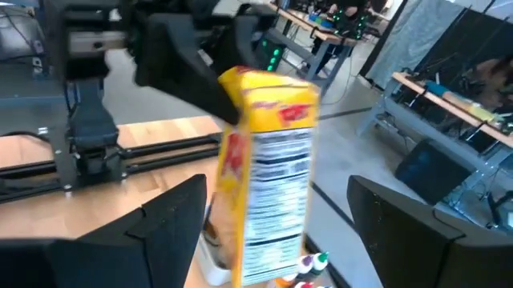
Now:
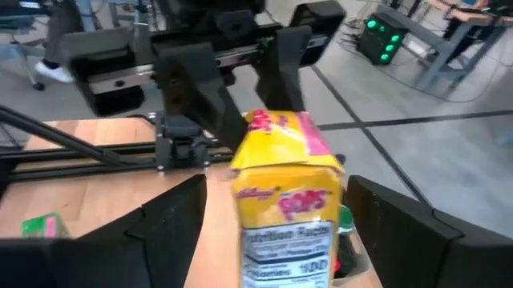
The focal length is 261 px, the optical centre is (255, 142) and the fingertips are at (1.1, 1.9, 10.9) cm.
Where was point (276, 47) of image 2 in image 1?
[234, 30]
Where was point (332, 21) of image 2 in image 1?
[266, 20]
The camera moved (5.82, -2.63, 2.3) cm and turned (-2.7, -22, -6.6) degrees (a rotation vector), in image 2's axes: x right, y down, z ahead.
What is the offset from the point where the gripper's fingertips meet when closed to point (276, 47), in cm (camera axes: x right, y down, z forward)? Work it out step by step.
Same point in image 1: (234, 30)
Lens distortion: small
Corrected for the turn = (234, 30) rotated by (2.7, 22, 6.6) degrees = (353, 13)
Parallax in x = 353 - 276 = 77 px
Pixels from centre = 353 - 255 = 98 px
Depth = (focal length * move right - pixels from centre * move ahead) / parallax = (261 * 5.82 - 98 * 2.3) / 77 = (1519.02 - 225.4) / 77 = 1293.62 / 77 = 16.8 cm
Right of the camera = (x - centre x) * depth / focal length = (276 - 255) * 16.8 / 261 = 1.4 cm
Down from the camera = (y - centre y) * depth / focal length = (47 - 142) * 16.8 / 261 = -6.1 cm
From the fingertips = (right, down, depth) - fingertips = (1.4, -6.1, 16.8) - (1.1, 1.9, 10.9) = (0.3, -8.0, 5.9) cm
Between the fingers? no
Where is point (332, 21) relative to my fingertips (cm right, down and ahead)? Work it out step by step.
Same point in image 1: (266, 20)
Lens distortion: small
Corrected for the turn = (266, 20) rotated by (2.7, 22, 6.6) degrees = (393, -1)
Parallax in x = 393 - 332 = 61 px
Pixels from centre = 393 - 255 = 138 px
Depth = (focal length * move right - pixels from centre * move ahead) / parallax = (261 * 5.82 - 138 * 2.3) / 61 = (1519.02 - 317.4) / 61 = 1201.62 / 61 = 19.7 cm
Right of the camera: about 5.9 cm
Down from the camera: about -9.3 cm
From the fingertips = (right, down, depth) - fingertips = (5.9, -9.3, 19.7) - (1.1, 1.9, 10.9) = (4.8, -11.2, 8.8) cm
Between the fingers? no
